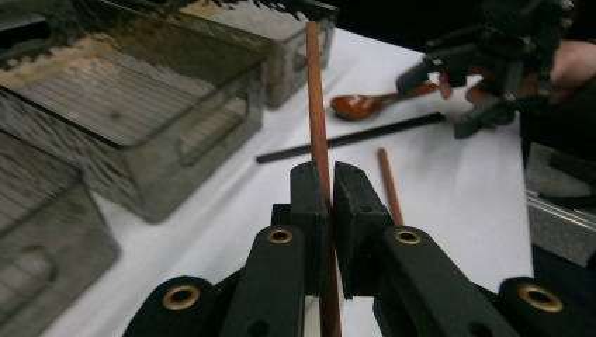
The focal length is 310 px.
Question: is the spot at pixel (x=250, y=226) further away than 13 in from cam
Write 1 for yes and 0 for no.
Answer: 0

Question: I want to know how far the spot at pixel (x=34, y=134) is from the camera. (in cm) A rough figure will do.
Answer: 22

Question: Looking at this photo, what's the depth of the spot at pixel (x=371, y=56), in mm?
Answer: 471

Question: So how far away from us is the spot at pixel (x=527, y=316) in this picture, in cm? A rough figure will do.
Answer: 5

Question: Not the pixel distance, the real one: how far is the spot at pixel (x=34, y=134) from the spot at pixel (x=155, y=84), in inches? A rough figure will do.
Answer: 6

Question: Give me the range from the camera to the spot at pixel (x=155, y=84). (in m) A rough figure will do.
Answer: 0.35

